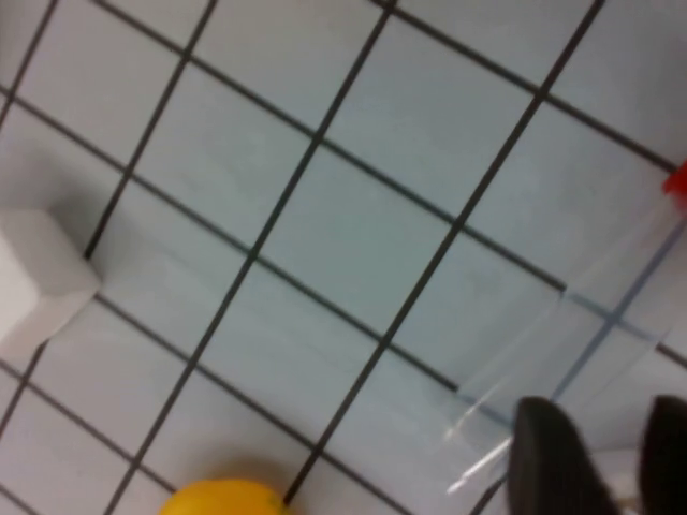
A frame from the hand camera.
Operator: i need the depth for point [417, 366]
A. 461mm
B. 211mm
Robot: B
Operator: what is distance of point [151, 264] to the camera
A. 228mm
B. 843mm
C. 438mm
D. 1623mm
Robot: A
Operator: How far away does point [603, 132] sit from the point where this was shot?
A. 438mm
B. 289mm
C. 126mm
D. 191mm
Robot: D
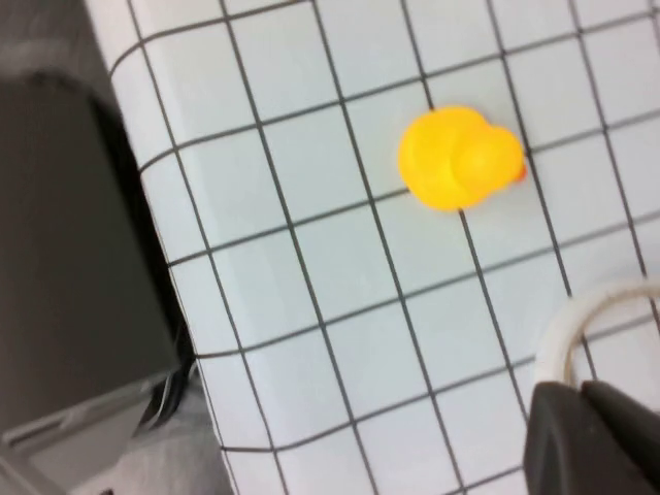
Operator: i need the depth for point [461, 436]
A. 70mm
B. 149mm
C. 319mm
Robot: C
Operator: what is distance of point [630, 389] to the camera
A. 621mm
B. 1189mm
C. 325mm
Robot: C
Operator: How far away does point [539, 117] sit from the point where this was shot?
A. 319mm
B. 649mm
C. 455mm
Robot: A
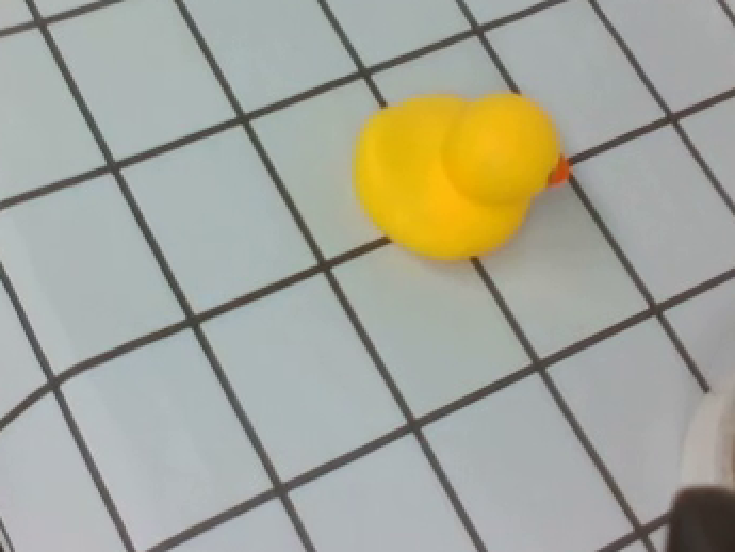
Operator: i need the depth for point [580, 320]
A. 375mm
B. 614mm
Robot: A
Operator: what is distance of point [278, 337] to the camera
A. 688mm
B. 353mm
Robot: B
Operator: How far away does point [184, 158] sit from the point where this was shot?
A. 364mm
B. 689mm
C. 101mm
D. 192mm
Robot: A
